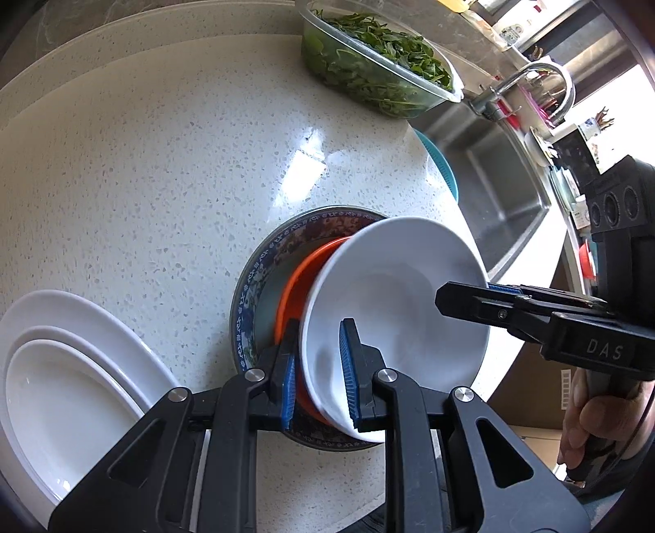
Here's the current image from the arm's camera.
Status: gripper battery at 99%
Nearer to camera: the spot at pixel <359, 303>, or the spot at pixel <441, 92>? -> The spot at pixel <359, 303>.
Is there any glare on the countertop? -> Yes, a bright reflection
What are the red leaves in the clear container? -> The leaves are green, not red
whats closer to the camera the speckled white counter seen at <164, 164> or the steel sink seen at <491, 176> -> The speckled white counter.
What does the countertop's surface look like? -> It is pale with small scattered speckles.
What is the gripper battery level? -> 99%
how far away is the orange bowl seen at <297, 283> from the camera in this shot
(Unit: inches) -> Roughly 5.5 inches.
